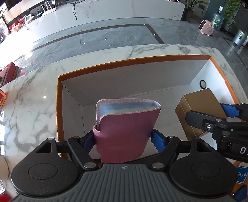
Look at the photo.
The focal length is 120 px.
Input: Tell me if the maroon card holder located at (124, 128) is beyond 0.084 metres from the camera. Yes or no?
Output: yes
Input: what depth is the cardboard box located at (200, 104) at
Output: about 0.126 metres
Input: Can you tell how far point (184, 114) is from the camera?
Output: about 0.139 metres
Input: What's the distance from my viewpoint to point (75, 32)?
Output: about 1.048 metres
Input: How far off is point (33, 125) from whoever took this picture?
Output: about 0.225 metres
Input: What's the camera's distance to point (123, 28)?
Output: about 1.052 metres
